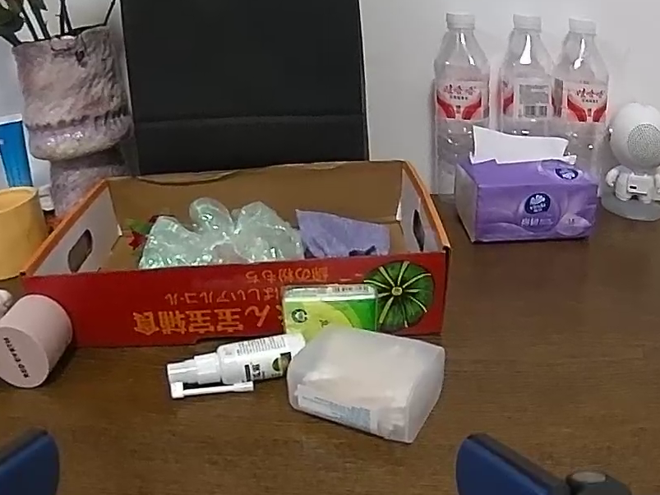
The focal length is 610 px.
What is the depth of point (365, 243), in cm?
57.7
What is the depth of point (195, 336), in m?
0.47
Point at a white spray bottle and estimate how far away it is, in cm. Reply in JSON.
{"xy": [231, 362], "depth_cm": 41.1}
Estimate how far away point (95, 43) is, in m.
0.64
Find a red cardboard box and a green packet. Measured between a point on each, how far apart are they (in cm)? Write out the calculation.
Red cardboard box: pixel (177, 316), depth ~ 46.1 cm
Green packet: pixel (330, 310), depth ~ 42.4 cm
Offset across the image ~ 11.1 cm
Depth offset = 46.1 - 42.4 = 3.7 cm
Straight-line distance = sqrt(offset across the image**2 + depth offset**2) = sqrt(11.1**2 + 3.7**2) = 11.7 cm
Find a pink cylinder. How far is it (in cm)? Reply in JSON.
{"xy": [30, 341], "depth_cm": 42.1}
